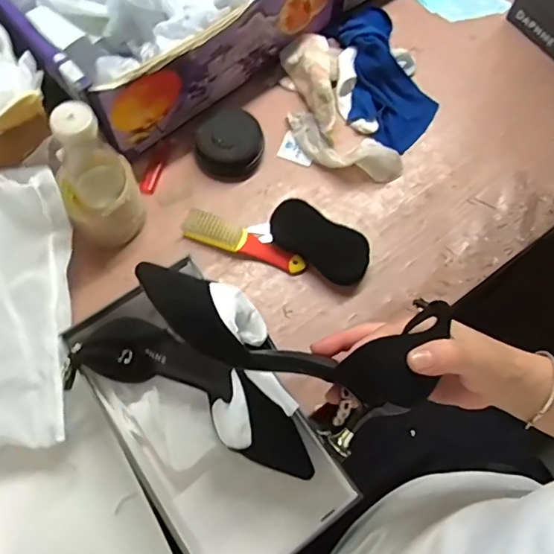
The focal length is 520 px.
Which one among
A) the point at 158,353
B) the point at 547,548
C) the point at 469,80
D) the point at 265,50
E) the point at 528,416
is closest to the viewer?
the point at 547,548

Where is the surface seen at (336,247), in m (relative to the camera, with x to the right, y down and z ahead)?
(0.073, -0.036, 0.626)

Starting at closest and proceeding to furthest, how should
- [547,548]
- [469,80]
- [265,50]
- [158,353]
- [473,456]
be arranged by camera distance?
1. [547,548]
2. [158,353]
3. [473,456]
4. [265,50]
5. [469,80]

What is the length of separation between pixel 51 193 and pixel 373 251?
38.4 centimetres

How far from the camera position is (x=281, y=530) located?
526 mm

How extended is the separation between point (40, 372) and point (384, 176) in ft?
1.576

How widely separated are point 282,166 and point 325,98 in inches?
4.13

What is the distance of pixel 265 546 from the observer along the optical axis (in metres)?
0.525

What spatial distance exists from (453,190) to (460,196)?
13 mm

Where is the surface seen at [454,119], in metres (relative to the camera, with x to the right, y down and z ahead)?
(0.254, -0.225, 0.737)

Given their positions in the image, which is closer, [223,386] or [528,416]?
[528,416]

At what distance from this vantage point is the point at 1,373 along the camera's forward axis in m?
0.516

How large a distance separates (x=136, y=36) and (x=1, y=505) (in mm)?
570

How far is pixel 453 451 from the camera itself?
0.639 meters

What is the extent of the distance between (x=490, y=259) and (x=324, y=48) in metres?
0.367

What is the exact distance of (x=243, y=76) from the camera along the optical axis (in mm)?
714

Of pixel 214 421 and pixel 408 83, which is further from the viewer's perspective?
pixel 408 83

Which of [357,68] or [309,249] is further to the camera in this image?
[357,68]

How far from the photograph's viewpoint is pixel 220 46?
0.638 meters

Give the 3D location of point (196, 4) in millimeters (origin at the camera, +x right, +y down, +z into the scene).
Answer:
(-99, -336, 636)

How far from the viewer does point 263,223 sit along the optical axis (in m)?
0.659

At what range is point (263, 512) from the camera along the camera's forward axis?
534mm

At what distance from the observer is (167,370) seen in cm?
55.2
